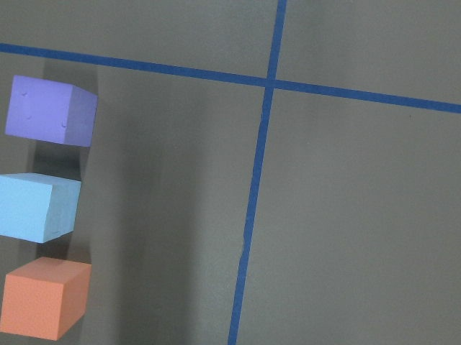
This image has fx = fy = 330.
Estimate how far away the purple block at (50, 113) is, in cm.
31.9
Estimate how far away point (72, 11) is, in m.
0.39
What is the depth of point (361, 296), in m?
0.39
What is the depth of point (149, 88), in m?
0.39
